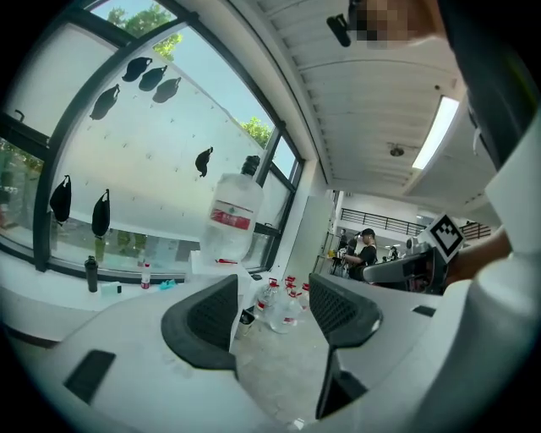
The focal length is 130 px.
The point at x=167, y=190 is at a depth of 30.9 inches.
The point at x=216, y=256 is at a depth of 22.0 inches.
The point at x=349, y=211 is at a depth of 302.8 inches.
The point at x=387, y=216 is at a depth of 249.0 inches.
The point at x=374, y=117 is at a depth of 47.4 inches.
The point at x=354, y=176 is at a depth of 108.6 inches.
